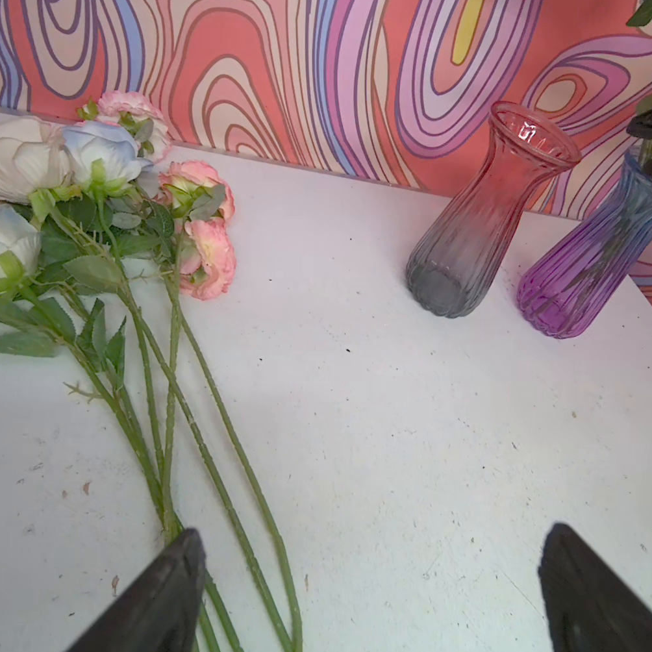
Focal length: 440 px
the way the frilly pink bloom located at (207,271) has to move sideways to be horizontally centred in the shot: right.
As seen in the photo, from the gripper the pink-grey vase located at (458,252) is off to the right.
